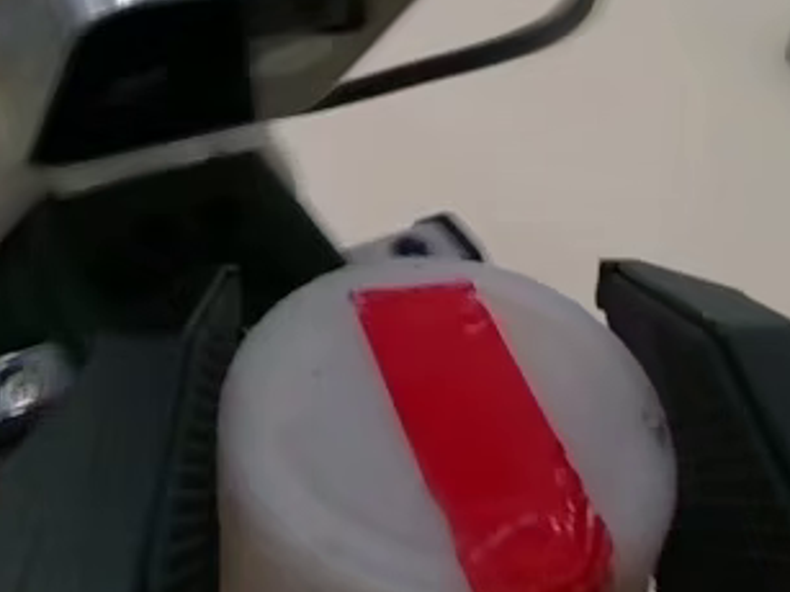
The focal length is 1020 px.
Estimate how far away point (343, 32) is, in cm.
12.2
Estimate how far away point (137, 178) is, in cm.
14.7
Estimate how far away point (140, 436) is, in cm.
7.2
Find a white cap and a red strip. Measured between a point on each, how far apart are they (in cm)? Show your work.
White cap: at (438, 580), depth ≈ 7.0 cm
Red strip: at (528, 534), depth ≈ 7.2 cm
Offset across the image ≈ 0.7 cm
Depth offset = 7.2 - 7.0 = 0.2 cm
Distance = √(offset across the image² + depth offset²) = √(0.7² + 0.2²) = 0.7 cm
